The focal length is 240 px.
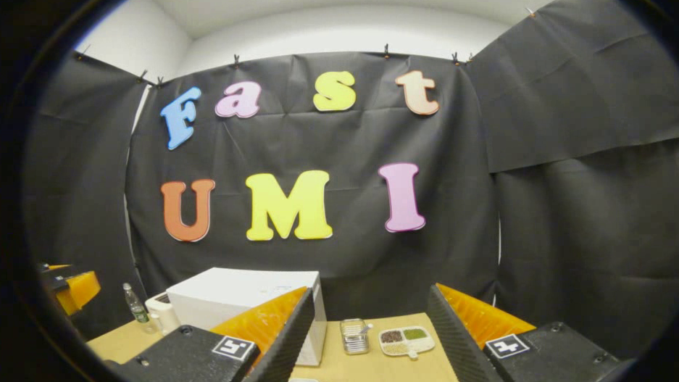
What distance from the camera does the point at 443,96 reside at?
0.97 metres

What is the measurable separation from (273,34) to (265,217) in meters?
1.41

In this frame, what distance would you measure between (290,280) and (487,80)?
128.0cm

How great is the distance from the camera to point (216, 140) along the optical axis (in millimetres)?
942

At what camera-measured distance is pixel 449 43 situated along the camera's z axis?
1089 mm

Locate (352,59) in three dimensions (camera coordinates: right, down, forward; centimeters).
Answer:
(4.8, -77.2, 101.1)

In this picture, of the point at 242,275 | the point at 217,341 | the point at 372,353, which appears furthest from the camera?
the point at 242,275

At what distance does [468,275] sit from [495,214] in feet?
1.11

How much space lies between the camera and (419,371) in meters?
0.40

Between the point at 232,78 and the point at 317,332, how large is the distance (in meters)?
1.32

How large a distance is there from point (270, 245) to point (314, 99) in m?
0.74

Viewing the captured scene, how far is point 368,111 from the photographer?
3.176 ft

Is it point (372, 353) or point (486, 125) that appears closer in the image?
point (372, 353)

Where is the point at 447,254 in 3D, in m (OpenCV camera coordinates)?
(0.457, 0.309, 0.873)

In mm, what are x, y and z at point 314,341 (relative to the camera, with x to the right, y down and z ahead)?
(-78, 451, 490)

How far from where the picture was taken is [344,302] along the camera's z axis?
84.7cm

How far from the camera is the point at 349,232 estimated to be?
89.2 centimetres

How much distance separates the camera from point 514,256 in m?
0.74

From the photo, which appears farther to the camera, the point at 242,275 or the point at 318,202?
the point at 318,202

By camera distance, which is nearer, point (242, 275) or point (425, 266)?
point (242, 275)

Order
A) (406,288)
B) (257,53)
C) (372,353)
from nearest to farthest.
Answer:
(372,353) < (406,288) < (257,53)

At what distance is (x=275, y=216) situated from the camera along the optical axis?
35.84 inches

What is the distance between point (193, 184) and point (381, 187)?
844 mm
